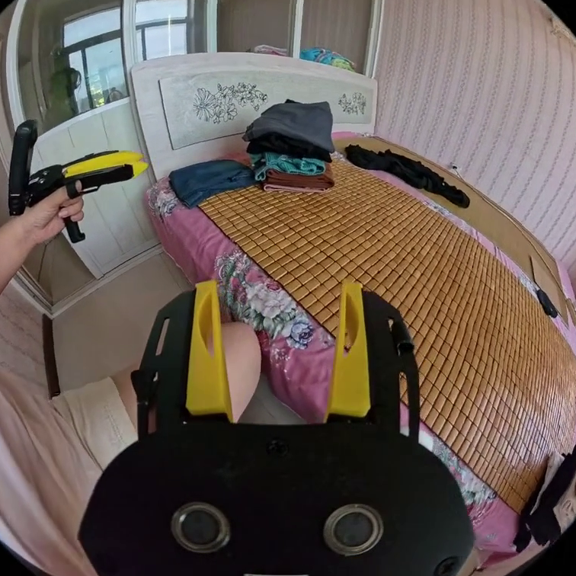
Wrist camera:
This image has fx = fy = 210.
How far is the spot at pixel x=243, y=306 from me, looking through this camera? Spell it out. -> Forty-three centimetres.
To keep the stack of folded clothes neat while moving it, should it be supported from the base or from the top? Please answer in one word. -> Base
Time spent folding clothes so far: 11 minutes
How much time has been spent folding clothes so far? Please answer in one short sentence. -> So far, 11 minutes have been spent folding clothes.
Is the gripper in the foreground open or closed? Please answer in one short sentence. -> The gripper in the foreground is open.
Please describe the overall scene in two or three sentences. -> The scene shows a bedroom with a bed that has a pale headboard, a pink floral sheet and a brown tiled mat. Folded clothes are stacked near the headboard, and a dark garment lies loosely on the far side of the bed. A person's hand holds a black and yellow device on the left, in front of glazed white panels.
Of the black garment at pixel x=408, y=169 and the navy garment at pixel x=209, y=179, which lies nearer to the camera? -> The navy garment.
